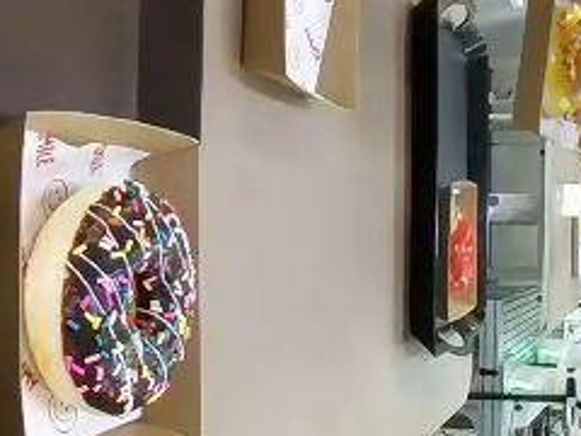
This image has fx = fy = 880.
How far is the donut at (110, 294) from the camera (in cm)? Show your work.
Physical size ≈ 8.9 cm
Edge pixels: (110, 187), (110, 412)
Size in pixels = 412 − 187 = 225 px
Distance from the camera = focal length × physical size / size in pixels = 880 × 8.9 / 225 = 34.8 cm
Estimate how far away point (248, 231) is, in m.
0.532
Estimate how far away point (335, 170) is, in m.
0.665
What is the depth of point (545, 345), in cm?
313.9
